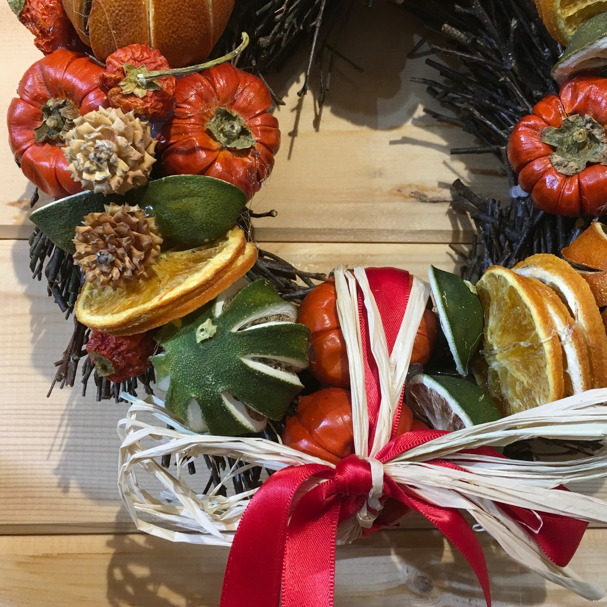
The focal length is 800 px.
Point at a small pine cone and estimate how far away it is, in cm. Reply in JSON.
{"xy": [110, 151], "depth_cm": 28.5}
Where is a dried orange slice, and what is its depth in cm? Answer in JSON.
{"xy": [167, 286], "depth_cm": 30.0}
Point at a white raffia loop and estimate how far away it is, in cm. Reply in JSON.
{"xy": [409, 469], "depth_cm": 29.8}
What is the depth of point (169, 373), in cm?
30.3
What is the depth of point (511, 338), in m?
0.313
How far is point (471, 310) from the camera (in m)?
0.324
